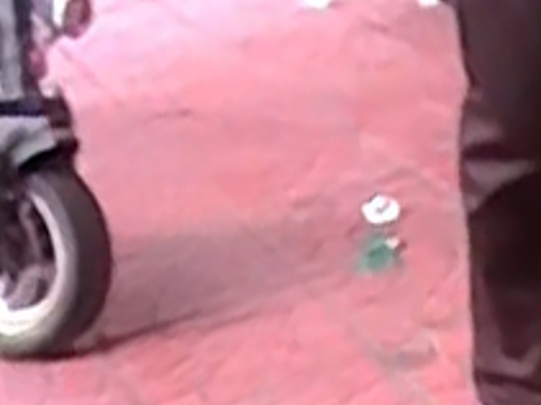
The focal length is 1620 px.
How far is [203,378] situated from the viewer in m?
1.781

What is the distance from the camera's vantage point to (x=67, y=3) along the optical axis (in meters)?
2.031

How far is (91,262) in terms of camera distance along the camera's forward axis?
1.991 m

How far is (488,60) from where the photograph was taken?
124.8cm

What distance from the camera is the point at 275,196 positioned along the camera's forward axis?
2.560m

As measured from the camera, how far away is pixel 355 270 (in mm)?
1919

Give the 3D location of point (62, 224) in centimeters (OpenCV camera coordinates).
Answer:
(-23.3, 2.5, 187.4)

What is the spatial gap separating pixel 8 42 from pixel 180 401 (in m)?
0.525

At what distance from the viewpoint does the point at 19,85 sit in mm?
2016

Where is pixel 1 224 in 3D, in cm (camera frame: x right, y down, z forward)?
(-31.5, 2.7, 196.4)

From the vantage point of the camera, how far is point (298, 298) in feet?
6.279

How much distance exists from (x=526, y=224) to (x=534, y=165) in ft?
0.179

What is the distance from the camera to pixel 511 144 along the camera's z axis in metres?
1.304

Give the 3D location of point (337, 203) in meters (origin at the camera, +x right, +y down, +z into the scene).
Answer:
(0.092, 0.002, 2.240)
